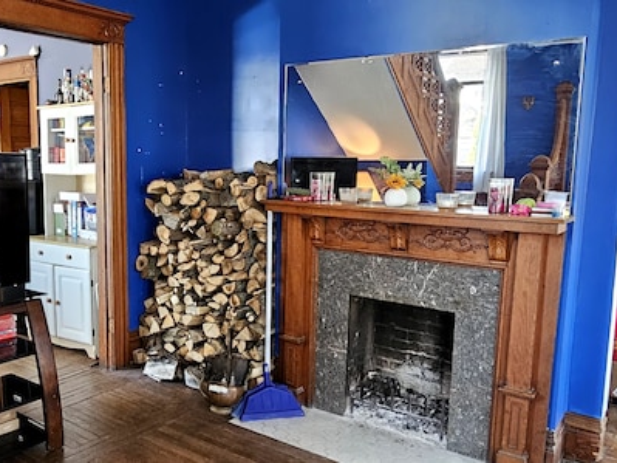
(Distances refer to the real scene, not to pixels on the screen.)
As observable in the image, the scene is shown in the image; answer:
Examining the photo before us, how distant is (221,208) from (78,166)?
1.35 m

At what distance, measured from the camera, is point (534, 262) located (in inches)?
101

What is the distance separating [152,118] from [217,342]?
1.49 meters

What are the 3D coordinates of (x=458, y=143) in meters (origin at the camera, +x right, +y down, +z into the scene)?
(0.69, -0.41, 2.79)

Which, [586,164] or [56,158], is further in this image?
[56,158]

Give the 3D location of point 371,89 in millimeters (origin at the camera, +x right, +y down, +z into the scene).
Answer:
(319, -725, 3019)

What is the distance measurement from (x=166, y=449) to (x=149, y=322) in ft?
3.70

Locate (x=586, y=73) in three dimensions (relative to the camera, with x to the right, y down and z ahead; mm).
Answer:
(1150, -655, 2532)

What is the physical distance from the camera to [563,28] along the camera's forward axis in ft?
8.36

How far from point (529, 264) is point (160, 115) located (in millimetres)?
2424

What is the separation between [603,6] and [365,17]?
3.49 feet

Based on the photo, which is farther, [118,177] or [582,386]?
[118,177]

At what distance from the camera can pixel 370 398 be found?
3.23 meters

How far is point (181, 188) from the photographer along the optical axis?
3.54 m

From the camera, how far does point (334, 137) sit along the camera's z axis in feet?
10.3

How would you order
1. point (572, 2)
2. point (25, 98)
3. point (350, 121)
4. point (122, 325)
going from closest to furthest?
point (572, 2) < point (350, 121) < point (122, 325) < point (25, 98)

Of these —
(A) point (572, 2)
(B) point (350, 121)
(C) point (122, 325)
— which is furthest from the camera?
(C) point (122, 325)

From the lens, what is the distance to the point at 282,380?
3371mm

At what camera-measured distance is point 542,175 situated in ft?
8.56

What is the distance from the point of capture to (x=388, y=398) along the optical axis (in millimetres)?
3208

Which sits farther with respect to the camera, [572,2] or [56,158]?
[56,158]

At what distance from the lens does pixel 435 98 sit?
285cm

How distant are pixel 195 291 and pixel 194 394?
60 centimetres
